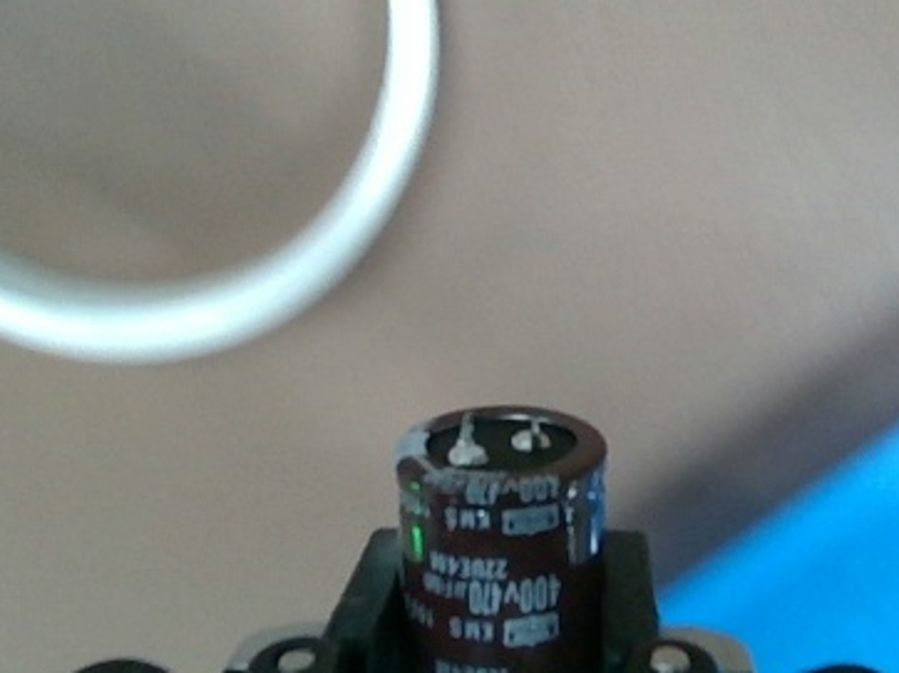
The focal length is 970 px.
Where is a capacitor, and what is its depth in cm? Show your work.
Pixel: (500, 589)
Opposite edges: (406, 594), (602, 594)
Span in the image = 602 - 406 = 196 px
Physical span ≈ 2.9 cm
Distance = focal length · physical span / span in the image = 970 · 2.9 / 196 = 14.4 cm
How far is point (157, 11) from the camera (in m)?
0.252
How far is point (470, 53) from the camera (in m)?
0.257
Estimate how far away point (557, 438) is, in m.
0.149
